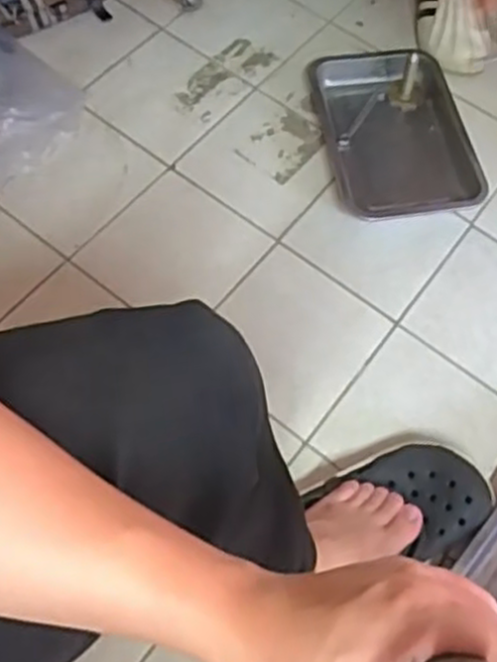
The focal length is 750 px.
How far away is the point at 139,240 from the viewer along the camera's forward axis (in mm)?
1007

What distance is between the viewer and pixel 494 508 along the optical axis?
2.745 feet

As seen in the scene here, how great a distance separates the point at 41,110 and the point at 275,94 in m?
0.340

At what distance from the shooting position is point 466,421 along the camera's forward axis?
35.67 inches

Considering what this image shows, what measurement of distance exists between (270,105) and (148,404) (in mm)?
794

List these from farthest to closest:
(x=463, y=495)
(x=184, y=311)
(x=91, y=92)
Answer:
(x=91, y=92) → (x=463, y=495) → (x=184, y=311)

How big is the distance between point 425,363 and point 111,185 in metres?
0.494

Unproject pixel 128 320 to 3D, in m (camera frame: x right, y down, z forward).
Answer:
(-0.067, -0.008, 0.436)

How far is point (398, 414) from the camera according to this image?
0.917 meters

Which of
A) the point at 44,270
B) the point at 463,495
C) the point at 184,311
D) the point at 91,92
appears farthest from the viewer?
the point at 91,92

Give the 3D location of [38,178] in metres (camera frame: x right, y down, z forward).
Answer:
(-0.291, -0.215, 1.051)

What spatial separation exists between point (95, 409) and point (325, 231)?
0.678 meters

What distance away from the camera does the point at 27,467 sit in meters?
0.341

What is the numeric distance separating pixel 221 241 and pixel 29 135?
0.946 ft

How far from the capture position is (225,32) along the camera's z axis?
3.737 feet

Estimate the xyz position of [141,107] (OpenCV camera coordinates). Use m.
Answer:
(-0.159, -0.333, 1.091)

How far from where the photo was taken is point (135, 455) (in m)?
0.398

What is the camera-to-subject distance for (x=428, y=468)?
0.853 m

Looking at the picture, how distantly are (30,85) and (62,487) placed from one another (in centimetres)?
79.9

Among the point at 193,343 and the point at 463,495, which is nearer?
the point at 193,343

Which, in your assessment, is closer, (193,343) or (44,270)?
(193,343)

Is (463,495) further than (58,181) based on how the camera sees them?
No

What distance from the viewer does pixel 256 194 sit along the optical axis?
1036 mm
